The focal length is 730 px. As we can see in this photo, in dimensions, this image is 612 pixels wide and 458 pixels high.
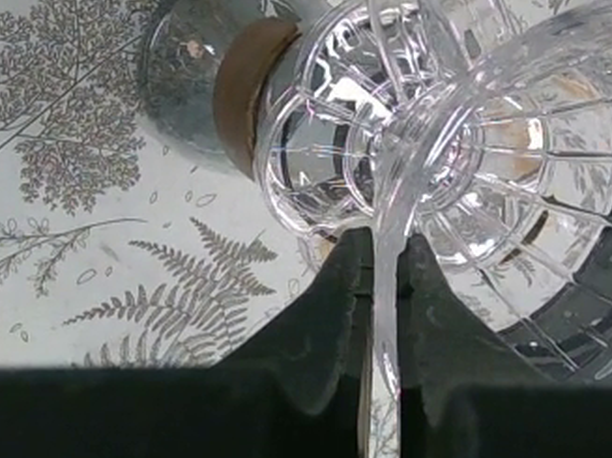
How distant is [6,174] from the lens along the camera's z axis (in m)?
0.301

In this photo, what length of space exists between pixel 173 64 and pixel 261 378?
0.900ft

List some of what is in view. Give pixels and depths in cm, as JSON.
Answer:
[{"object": "dripper", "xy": [596, 163], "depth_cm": 18.7}]

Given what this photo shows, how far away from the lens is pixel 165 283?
347 millimetres

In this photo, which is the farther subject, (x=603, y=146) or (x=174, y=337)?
(x=174, y=337)

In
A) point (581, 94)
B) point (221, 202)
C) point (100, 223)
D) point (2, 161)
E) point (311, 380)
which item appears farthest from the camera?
point (221, 202)

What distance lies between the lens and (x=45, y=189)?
309 millimetres

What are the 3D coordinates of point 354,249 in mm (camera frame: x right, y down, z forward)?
(9, 3, 126)

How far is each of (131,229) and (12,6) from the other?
10.4cm

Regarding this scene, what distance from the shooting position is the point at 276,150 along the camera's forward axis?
8.15 inches

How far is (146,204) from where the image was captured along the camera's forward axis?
1.081 feet

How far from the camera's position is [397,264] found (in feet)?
0.394

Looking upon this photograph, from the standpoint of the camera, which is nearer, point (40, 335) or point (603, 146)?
point (603, 146)

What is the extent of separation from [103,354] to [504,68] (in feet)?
0.833

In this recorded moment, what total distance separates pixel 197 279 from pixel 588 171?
0.210 m

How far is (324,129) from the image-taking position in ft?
0.655

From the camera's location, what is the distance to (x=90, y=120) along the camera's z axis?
1.006ft

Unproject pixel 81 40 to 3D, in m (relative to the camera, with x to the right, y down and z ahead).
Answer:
(-0.089, -0.075, 0.294)
